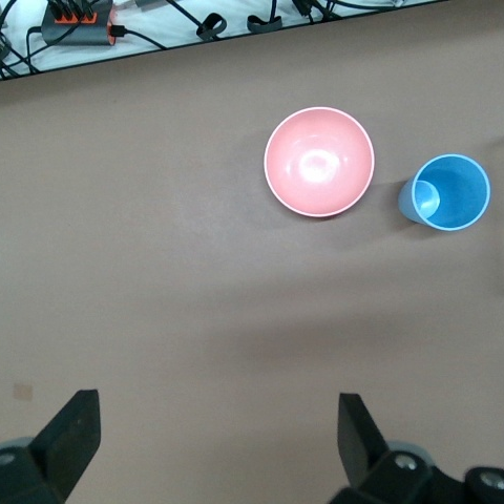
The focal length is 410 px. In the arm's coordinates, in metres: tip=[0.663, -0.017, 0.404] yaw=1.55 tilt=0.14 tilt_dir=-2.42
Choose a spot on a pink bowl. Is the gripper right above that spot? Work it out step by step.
Pink bowl: at (320, 158)
Where the gripper would land: (266, 291)
Gap right in the image ≈ 0.075 m
Gap up in the image ≈ 0.181 m
Image right, in the arm's axes = (cos(yaw), sin(yaw)) = (cos(1.55), sin(1.55)) = (0.021, 1.000)
Image up, in the arm's axes = (-sin(yaw), cos(yaw)) = (-1.000, 0.021)
Move = gap right · image right + gap up · image up = 0.075 · (0.021, 1.000) + 0.181 · (-1.000, 0.021) = (-0.179, 0.079) m
New position = tip + move = (0.663, -0.017) + (-0.179, 0.079) = (0.484, 0.062) m
Length of the move = √((-0.179)² + 0.079²) = 0.196 m
Lined up (within 0.02 m)? 0.196 ≥ 0.02, so no
